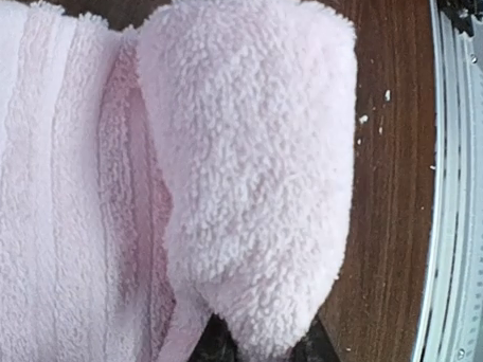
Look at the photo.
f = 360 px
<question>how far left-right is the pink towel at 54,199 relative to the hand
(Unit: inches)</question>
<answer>Left by 2.1 inches</answer>
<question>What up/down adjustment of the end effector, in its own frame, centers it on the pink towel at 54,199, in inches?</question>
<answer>Up by 1.6 inches</answer>
